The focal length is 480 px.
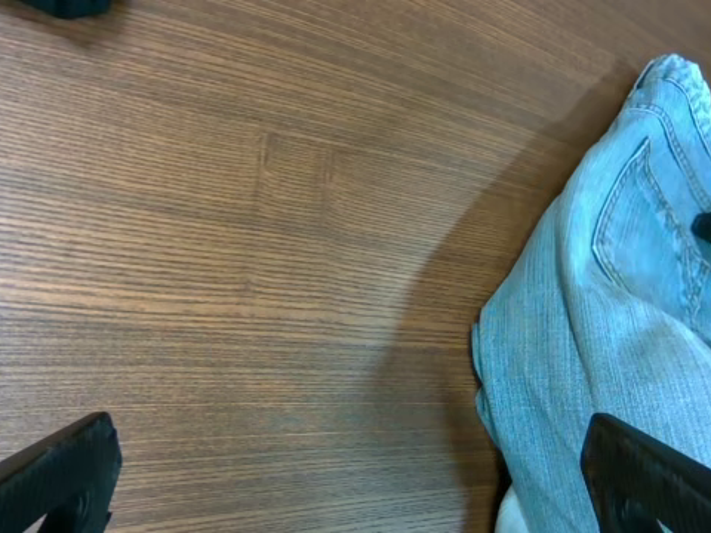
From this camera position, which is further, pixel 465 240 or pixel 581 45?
pixel 581 45

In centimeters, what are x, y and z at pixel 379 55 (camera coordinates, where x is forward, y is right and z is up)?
(27.9, 1.4, 12.3)

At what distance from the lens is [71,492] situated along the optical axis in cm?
8.0

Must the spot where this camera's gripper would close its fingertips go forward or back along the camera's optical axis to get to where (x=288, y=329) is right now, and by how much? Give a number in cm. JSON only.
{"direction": "forward", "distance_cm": 14.3}

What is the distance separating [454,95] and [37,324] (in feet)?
0.839

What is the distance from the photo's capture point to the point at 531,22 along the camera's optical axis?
0.343 metres

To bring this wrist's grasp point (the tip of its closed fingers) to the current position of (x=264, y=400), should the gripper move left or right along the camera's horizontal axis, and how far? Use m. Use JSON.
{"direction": "left", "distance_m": 0.042}

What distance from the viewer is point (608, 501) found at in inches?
3.42

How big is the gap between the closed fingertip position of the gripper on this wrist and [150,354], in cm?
14.3

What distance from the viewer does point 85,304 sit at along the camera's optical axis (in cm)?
19.8

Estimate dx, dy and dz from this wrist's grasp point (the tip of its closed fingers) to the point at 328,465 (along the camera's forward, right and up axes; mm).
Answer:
(146, -13, -66)

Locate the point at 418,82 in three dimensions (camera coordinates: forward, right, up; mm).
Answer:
(291, 38, 112)

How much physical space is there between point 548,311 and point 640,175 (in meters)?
0.153

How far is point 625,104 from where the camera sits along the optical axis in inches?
14.06

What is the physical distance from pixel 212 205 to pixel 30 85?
8.7cm

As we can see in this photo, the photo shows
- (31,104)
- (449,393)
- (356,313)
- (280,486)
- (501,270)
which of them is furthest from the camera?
(501,270)

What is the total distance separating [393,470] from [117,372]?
0.485 ft

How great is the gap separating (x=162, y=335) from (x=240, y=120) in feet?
0.359

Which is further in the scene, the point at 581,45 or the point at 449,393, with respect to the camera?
the point at 581,45

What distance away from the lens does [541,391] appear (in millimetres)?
250

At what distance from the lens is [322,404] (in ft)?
0.794

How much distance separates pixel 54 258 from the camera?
19.5 cm

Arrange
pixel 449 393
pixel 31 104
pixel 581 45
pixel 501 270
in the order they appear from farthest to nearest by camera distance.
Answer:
1. pixel 581 45
2. pixel 501 270
3. pixel 449 393
4. pixel 31 104

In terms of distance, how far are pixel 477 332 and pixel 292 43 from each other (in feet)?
0.633

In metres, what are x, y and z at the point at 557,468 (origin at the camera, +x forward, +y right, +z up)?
(0.244, 0.103, -0.103)

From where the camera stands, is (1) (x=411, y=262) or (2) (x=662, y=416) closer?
(2) (x=662, y=416)

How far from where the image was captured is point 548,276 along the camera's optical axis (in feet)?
0.888
